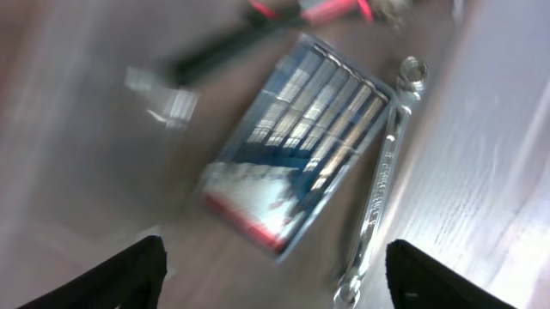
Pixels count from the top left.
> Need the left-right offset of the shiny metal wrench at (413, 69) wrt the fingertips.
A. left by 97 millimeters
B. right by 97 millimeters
B
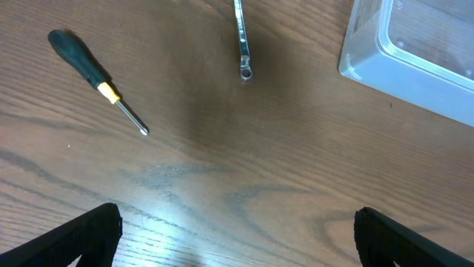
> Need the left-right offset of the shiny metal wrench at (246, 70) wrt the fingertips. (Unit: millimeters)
Right by 10 millimeters
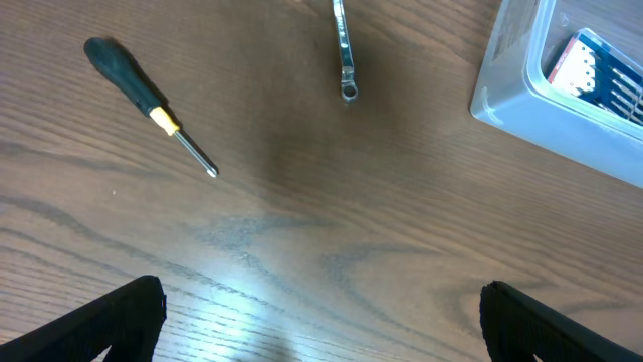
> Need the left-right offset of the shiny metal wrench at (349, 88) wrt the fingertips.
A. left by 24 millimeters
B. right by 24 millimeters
B
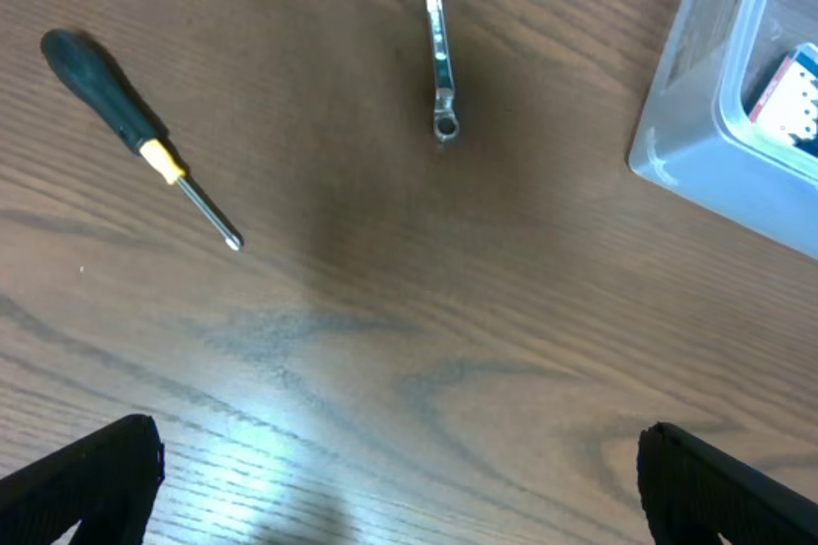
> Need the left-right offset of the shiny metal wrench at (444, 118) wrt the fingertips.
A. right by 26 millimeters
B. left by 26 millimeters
A
